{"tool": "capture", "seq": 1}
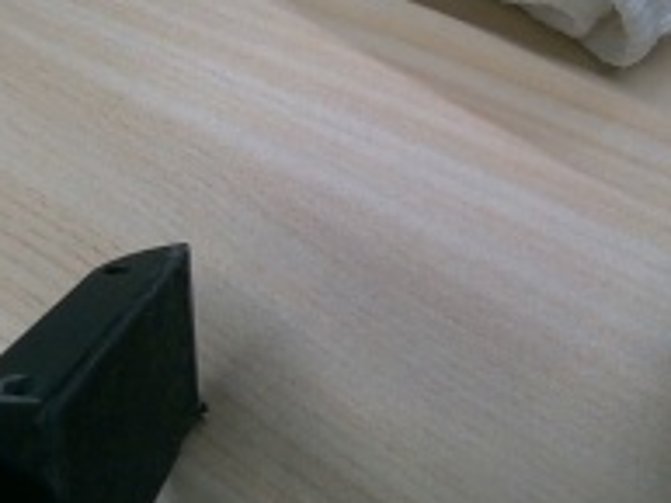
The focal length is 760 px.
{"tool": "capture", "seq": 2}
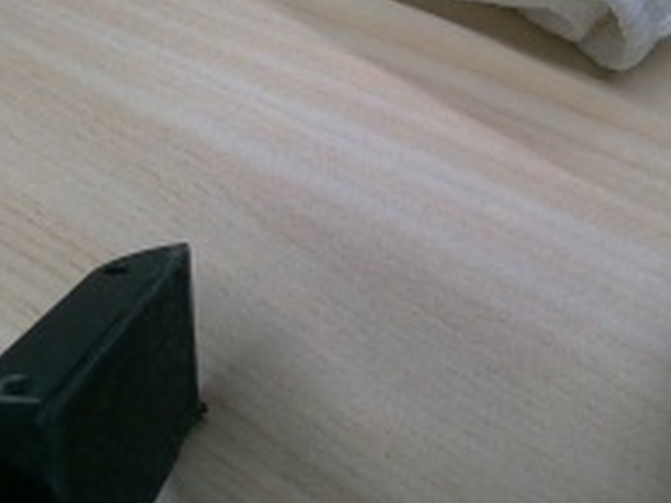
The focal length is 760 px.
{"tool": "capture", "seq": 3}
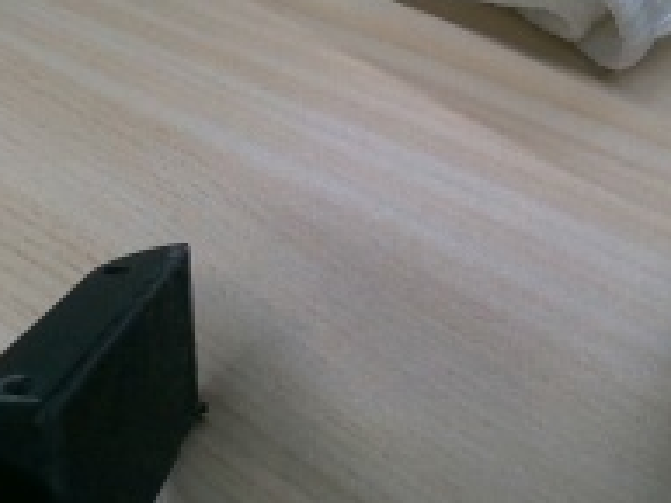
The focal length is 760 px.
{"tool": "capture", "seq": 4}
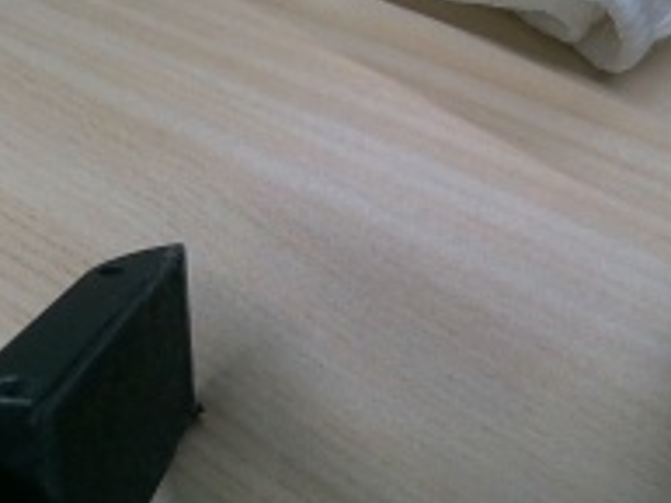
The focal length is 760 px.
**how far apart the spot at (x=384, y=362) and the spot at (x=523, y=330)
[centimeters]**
2.0 centimetres

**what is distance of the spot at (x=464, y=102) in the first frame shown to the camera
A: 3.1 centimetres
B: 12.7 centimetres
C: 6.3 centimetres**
B

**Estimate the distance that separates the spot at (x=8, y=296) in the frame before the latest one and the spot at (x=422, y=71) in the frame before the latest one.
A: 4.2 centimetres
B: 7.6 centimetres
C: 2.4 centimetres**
B

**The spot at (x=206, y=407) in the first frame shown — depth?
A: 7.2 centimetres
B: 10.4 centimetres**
B

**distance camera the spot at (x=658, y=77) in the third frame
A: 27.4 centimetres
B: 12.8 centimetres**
B

